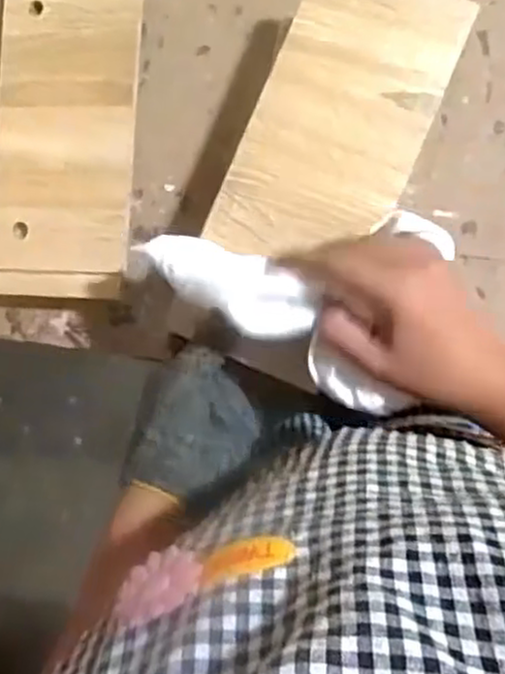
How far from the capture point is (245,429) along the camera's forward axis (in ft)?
1.711

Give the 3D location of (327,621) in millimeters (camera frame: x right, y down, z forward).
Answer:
(24, 93, 253)

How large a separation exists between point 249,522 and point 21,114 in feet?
1.344

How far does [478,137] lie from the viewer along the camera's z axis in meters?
0.583

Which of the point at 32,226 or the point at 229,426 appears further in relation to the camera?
the point at 32,226

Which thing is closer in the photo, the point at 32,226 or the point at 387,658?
the point at 387,658

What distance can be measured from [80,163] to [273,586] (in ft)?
1.333

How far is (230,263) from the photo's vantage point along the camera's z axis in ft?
1.609

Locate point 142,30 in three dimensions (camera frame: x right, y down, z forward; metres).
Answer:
(-0.096, -0.266, 0.600)

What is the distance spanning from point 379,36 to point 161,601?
16.13 inches

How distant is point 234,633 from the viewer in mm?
273

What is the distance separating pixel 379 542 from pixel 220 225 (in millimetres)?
287

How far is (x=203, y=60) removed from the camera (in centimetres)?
60.1

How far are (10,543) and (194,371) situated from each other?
121.4cm

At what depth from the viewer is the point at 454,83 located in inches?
23.12

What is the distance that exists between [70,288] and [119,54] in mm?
199

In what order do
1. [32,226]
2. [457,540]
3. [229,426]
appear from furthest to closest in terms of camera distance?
1. [32,226]
2. [229,426]
3. [457,540]

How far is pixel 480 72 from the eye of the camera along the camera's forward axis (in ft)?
1.919

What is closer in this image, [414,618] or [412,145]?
[414,618]

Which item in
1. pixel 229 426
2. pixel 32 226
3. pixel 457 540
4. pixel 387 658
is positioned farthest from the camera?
pixel 32 226

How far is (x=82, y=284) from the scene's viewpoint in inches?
22.79

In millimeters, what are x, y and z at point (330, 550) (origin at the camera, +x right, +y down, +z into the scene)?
(29, 82, 294)

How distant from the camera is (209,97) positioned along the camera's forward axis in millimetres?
600
